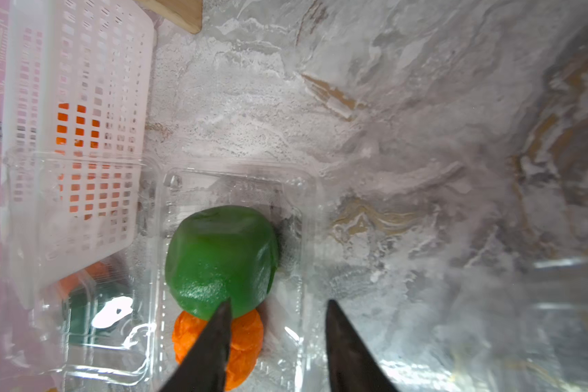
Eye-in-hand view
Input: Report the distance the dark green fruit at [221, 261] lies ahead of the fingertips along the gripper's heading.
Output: 3.4 cm
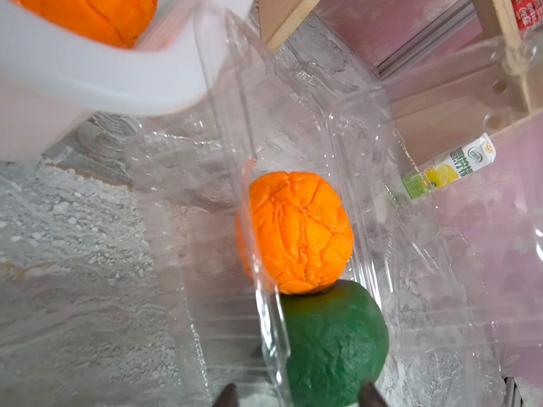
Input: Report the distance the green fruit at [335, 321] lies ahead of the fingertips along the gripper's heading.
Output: 4.4 cm
